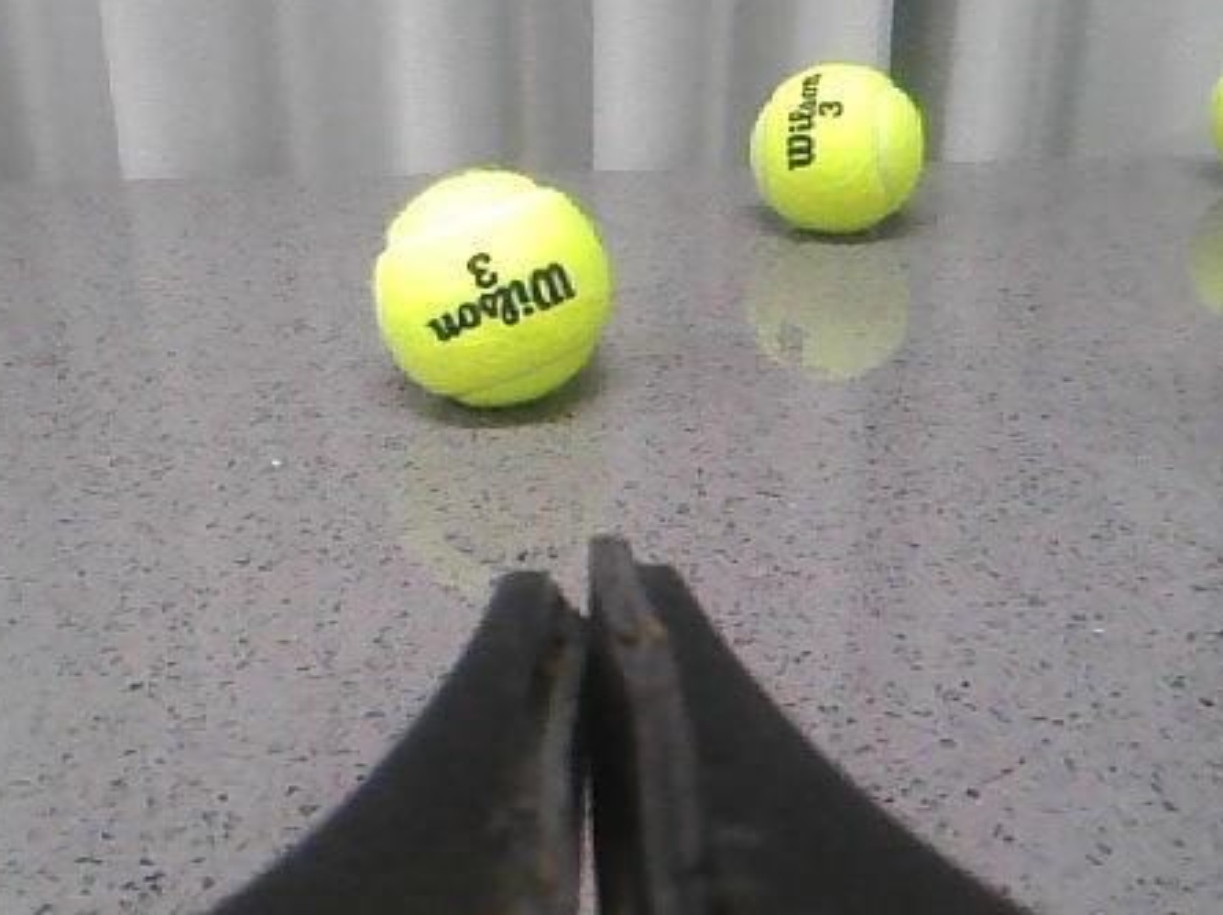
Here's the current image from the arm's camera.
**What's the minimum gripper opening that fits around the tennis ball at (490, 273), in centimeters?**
Maybe 6.7 centimeters.

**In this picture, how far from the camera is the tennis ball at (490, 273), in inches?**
14.4 inches from the camera.

